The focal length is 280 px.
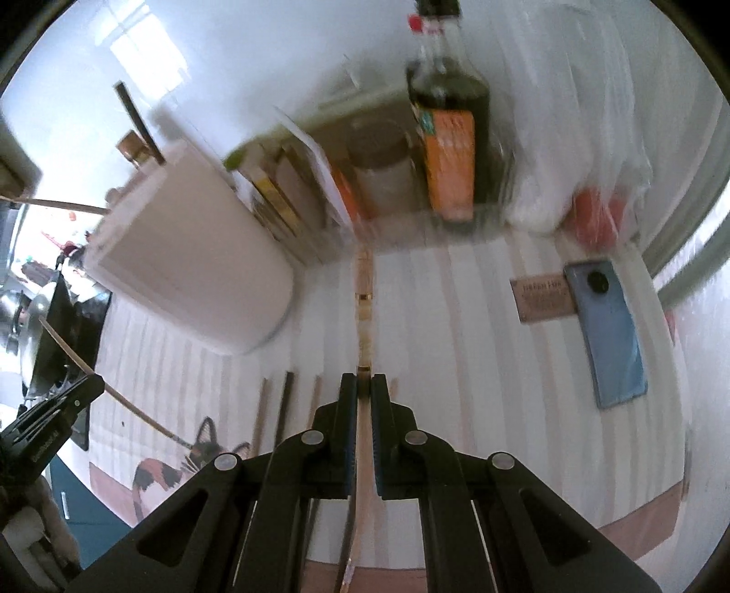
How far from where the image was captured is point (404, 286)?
0.841ft

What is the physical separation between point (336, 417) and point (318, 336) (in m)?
0.181

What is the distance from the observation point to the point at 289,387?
251 mm

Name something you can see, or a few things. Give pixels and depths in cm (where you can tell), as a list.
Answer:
- holder (192, 269)
- small card (543, 299): 21.6 cm
- blue phone (609, 333)
- light bamboo chopstick (364, 292)

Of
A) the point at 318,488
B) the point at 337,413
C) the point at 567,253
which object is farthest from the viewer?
the point at 567,253

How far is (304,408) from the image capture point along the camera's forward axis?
0.240 meters

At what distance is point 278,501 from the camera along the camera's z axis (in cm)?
5.0

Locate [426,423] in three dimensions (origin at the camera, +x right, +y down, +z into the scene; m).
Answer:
(0.050, 0.090, 0.206)

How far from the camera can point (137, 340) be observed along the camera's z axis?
345 millimetres

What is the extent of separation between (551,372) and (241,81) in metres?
0.394

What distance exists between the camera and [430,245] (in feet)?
0.890

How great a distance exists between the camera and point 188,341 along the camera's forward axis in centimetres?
30.7

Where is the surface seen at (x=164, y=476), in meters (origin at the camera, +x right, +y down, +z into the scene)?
(-0.254, 0.213, 0.242)

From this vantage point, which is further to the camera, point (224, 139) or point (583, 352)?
point (224, 139)

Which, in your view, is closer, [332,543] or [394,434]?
[394,434]

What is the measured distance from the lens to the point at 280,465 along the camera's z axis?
2.47 inches

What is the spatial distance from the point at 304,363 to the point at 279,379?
30 millimetres

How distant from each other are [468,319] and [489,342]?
2.7 cm
